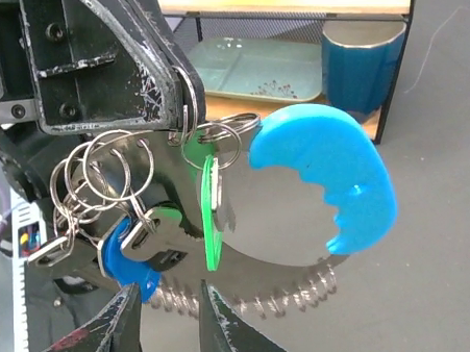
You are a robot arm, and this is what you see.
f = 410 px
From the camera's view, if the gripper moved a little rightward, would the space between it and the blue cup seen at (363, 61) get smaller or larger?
smaller
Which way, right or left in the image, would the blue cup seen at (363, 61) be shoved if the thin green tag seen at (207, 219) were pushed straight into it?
right
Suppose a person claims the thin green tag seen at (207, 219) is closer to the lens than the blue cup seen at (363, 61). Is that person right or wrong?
right
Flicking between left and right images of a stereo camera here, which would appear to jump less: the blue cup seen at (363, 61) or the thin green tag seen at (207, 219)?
the blue cup
